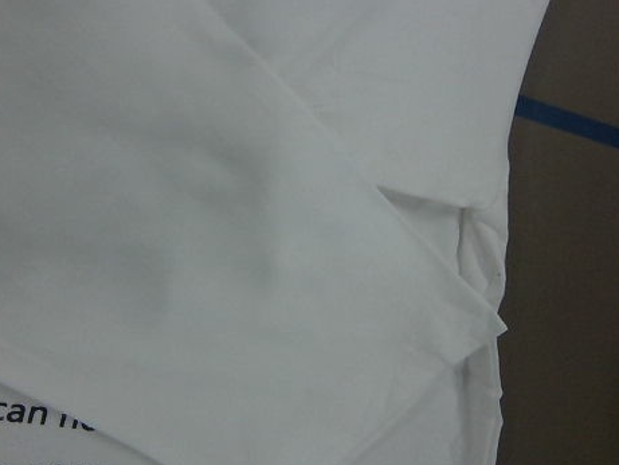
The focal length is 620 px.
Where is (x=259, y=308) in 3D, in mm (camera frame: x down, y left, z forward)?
(30, 19, 249)

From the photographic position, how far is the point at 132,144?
231 mm

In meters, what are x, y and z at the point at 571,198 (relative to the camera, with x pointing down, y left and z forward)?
(-0.017, -0.127, 0.298)

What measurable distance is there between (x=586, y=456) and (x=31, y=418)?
9.96 inches

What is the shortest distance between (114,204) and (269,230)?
58 mm

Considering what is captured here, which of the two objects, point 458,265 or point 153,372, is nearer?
point 153,372

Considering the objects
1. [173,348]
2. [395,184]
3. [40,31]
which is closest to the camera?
[40,31]

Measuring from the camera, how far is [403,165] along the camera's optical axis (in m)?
0.263

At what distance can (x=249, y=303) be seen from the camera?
24.8 cm

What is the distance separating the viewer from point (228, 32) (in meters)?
0.239

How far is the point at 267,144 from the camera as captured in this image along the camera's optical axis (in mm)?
246

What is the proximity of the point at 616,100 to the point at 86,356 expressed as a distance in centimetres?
26.8

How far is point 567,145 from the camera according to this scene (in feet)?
0.968

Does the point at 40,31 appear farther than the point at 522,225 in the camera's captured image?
No

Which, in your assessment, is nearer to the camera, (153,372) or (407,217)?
(153,372)

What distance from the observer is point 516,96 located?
0.275 metres

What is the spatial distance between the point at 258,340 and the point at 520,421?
137 mm

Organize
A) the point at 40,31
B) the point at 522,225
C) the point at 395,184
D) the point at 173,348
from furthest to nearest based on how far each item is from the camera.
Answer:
the point at 522,225
the point at 395,184
the point at 173,348
the point at 40,31

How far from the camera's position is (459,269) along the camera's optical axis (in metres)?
0.271

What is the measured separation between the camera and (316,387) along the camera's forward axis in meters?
0.259

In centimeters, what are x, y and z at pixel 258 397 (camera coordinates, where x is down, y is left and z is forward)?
(6.5, 2.0, 25.1)

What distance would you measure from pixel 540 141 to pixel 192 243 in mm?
169

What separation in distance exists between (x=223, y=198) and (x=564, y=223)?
16.6 centimetres
